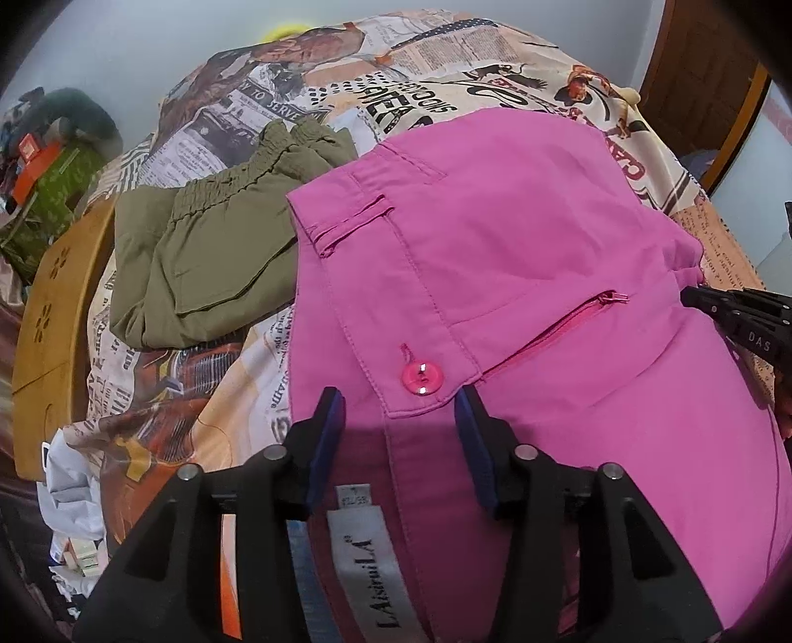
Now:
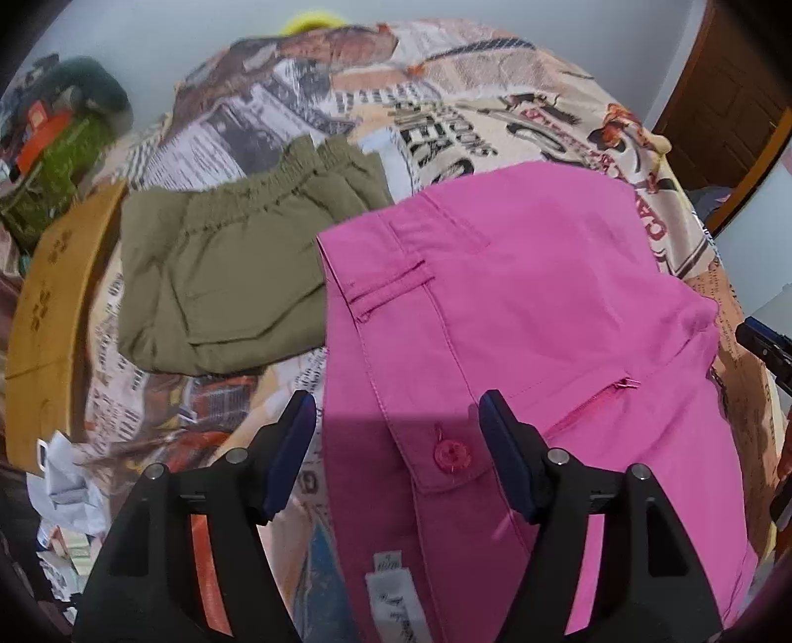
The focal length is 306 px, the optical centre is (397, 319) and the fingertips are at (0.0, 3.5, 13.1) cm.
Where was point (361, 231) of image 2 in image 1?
[326, 184]
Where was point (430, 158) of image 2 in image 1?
[394, 123]
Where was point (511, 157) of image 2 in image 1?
[469, 109]
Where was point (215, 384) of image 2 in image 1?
[202, 354]
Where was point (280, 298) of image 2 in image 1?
[257, 259]
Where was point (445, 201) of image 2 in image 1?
[403, 147]
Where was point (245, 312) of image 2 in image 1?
[225, 277]
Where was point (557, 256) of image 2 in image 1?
[516, 178]
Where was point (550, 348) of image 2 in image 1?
[520, 263]
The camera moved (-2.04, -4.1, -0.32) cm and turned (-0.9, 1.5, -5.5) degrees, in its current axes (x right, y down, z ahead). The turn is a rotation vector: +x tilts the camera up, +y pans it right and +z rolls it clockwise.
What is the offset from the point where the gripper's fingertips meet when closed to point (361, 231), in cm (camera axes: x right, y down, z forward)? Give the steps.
Same point in image 1: (326, 184)
Lens distortion: too large to triangulate
Depth by eye ~ 18.1 cm
Right of the camera ~ -2.2 cm
Down from the camera ~ -5.4 cm
Offset = (right, down, depth) - fingertips = (-2.2, -5.4, 18.1) - (0.0, 3.5, 13.1) = (-2.2, -8.9, 5.0) cm
Is that point where the fingertips would close? no
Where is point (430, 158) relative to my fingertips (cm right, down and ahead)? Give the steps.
Same point in image 1: (394, 123)
Lens distortion: too large to triangulate
Depth by eye ~ 23.3 cm
Right of the camera ~ 2.8 cm
Down from the camera ~ -13.7 cm
Offset = (right, down, depth) - fingertips = (2.8, -13.7, 23.3) - (0.0, 3.5, 13.1) = (2.8, -17.2, 10.2) cm
Is that point where the fingertips would close? no
